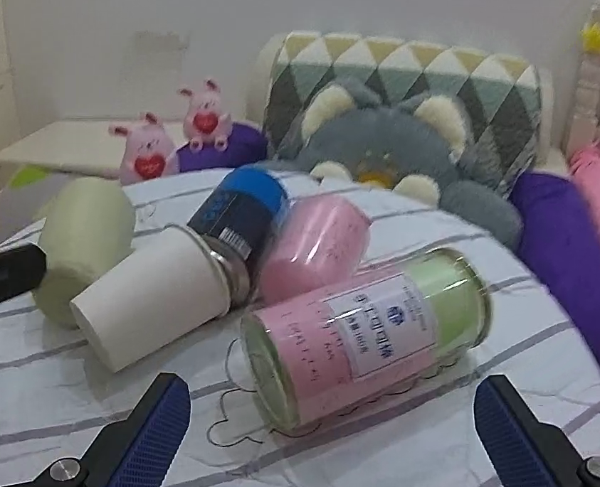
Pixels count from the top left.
- the spot at pixel (7, 133) distance to camera: 168 cm
- the spot at pixel (331, 352) depth (from camera): 20 cm
- the spot at pixel (406, 15) distance to camera: 102 cm
- deeper of the spot at pixel (287, 484) and the spot at pixel (357, 85): the spot at pixel (357, 85)
- nearest to cam (the spot at pixel (444, 160)|the spot at pixel (118, 28)): the spot at pixel (444, 160)
